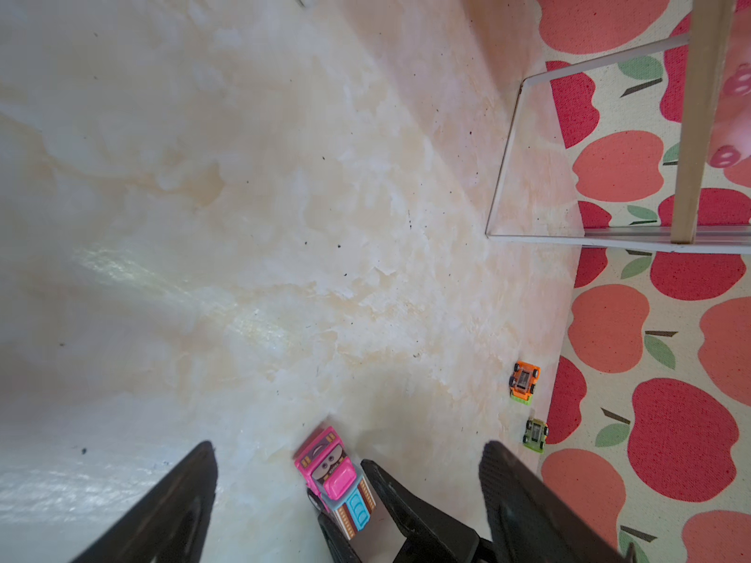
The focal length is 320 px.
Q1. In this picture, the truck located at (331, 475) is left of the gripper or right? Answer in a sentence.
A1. The truck located at (331, 475) is positioned to the gripper's left.

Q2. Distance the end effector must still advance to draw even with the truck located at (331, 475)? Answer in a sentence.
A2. The approach-axis offset between the TCP and the truck located at (331, 475) is 2.1 inches.

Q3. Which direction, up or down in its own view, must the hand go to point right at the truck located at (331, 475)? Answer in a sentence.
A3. In the gripper's camera frame, the direction toward the truck located at (331, 475) is down.

